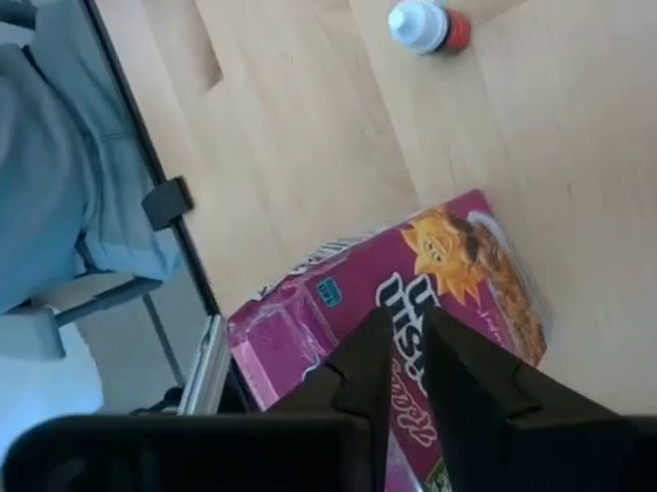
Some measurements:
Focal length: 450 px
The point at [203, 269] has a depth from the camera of 33 cm.
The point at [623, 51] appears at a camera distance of 15 cm.
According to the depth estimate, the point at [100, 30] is 32 cm from the camera.
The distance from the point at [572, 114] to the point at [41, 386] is 204 cm.
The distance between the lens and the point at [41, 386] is 173 cm.
